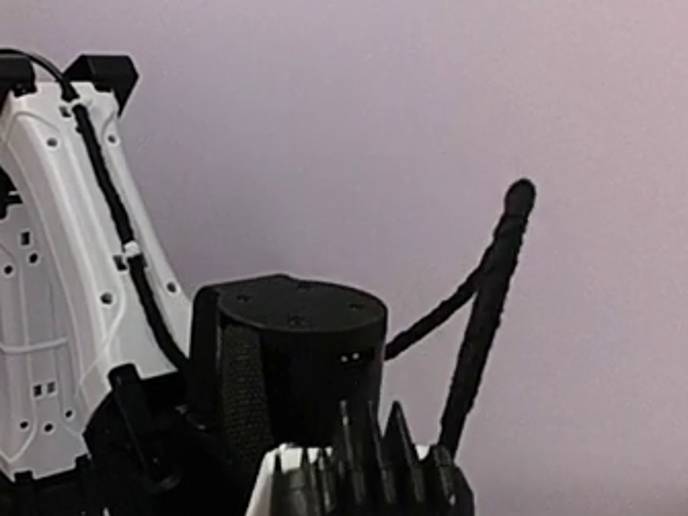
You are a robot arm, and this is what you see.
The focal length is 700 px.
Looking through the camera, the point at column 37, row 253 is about 41.7 cm away.
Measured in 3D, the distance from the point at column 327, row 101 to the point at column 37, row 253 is 31.8 cm.
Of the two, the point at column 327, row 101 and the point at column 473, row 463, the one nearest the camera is the point at column 327, row 101.
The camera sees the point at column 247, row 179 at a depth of 65.6 cm.
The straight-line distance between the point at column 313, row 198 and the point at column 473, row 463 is 35.0 cm.
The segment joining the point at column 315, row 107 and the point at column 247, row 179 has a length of 9.3 cm.
